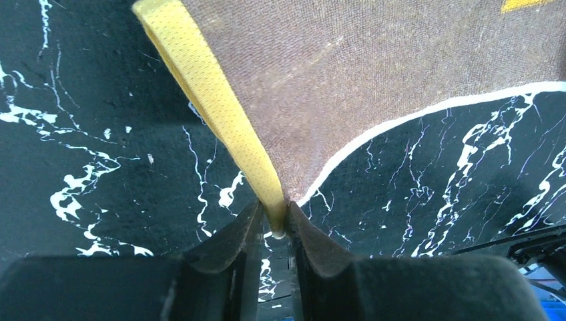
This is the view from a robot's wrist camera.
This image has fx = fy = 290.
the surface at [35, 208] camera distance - 185 mm
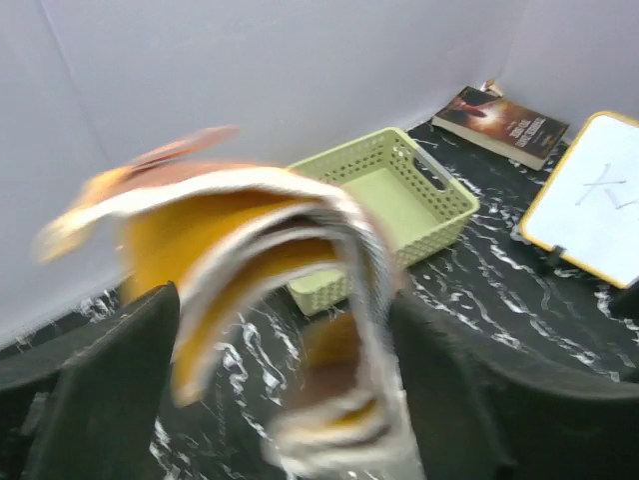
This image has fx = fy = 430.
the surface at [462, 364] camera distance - 95 mm
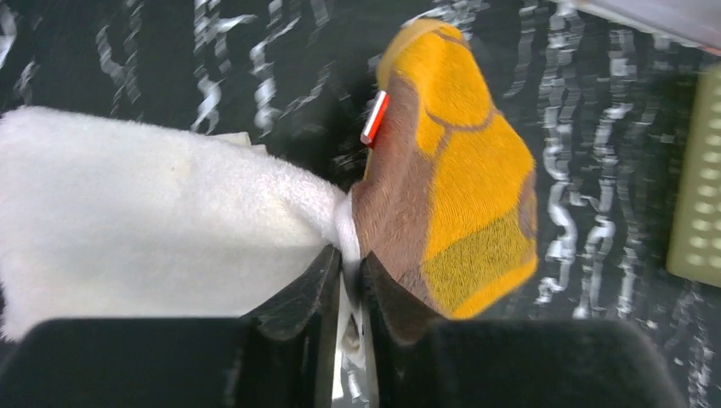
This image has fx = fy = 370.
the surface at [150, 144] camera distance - 184 mm
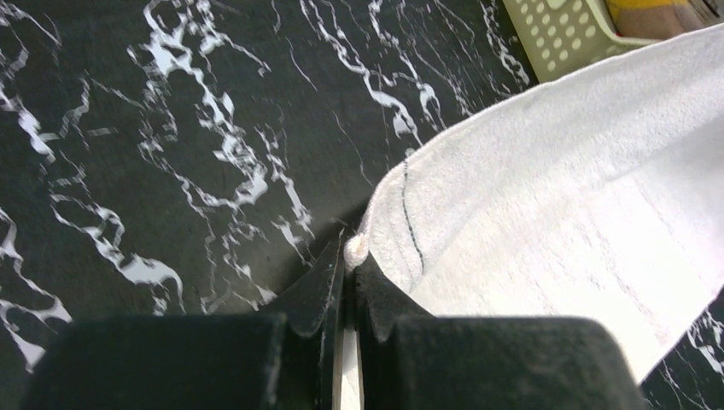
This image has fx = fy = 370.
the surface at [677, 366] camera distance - 327 mm
